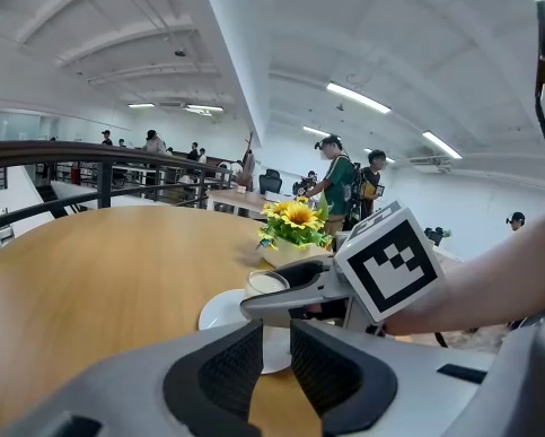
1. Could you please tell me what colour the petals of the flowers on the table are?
Yellow.
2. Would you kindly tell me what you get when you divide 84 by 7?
Dividing 84 by 7 gives 12.
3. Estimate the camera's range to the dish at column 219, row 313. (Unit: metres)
0.22 m.
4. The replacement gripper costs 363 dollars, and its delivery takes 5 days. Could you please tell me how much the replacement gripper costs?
363 dollars.
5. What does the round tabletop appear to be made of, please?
The round tabletop appears to be made of wood or a wood-look material.
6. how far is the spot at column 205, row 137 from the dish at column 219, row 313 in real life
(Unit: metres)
6.53 m
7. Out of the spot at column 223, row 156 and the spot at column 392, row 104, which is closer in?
That would be the spot at column 392, row 104.
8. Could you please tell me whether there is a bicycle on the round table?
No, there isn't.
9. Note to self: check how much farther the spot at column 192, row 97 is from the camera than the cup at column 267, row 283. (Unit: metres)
The spot at column 192, row 97 is farther by 4.64 m.
